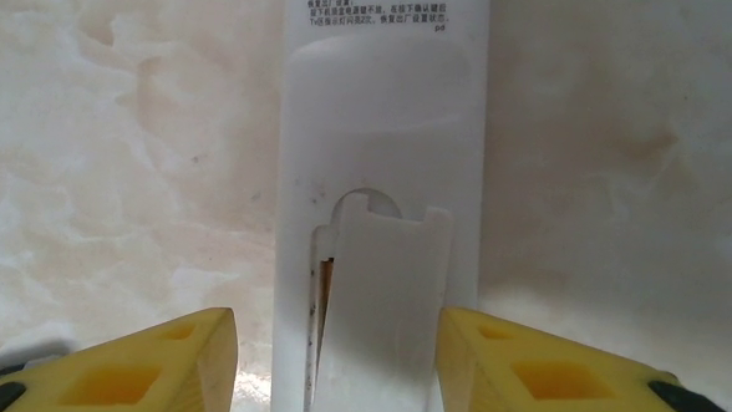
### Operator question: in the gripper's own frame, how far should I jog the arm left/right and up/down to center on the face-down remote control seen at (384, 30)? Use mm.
right by 11 mm, then up by 49 mm

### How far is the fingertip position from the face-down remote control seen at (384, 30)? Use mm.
~64 mm

